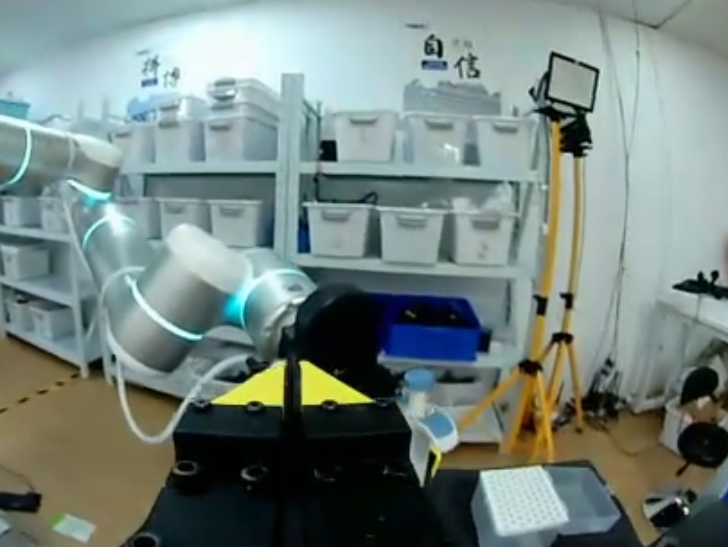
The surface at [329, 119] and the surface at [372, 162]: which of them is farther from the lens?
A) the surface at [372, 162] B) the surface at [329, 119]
B) the surface at [329, 119]
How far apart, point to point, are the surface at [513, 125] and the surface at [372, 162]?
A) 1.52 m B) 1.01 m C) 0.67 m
C) 0.67 m
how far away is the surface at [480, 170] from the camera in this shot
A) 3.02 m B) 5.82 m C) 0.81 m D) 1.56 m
D) 1.56 m
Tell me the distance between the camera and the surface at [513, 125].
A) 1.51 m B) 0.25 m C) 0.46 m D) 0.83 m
A) 1.51 m
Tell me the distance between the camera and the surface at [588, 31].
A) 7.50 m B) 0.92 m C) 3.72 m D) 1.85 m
D) 1.85 m
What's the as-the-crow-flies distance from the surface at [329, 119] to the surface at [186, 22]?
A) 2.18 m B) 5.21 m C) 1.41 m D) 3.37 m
C) 1.41 m
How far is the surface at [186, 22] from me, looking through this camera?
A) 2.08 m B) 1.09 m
A) 2.08 m
